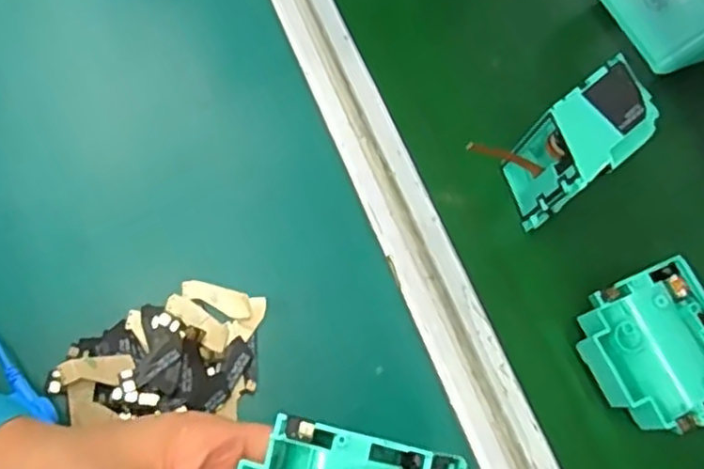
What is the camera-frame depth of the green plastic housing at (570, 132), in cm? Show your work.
Edge pixels: (511, 195), (645, 88)
True span across the line of sight ≈ 9.3 cm
Span in the image = √((645 − 511)² + (195 − 88)²) = 171 px
Focal length ≈ 680 px
Depth = focal length × true span / span in the image = 680 × 9.3 / 171 = 37.0 cm
